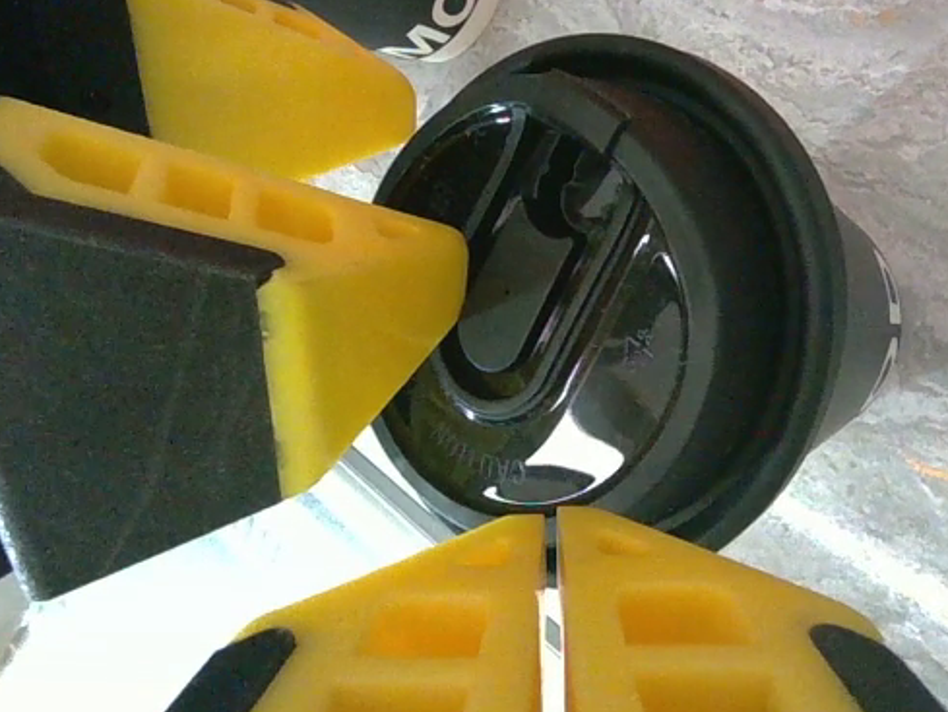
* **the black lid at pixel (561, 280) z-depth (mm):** 114
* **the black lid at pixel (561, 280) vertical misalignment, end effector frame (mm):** 21 up
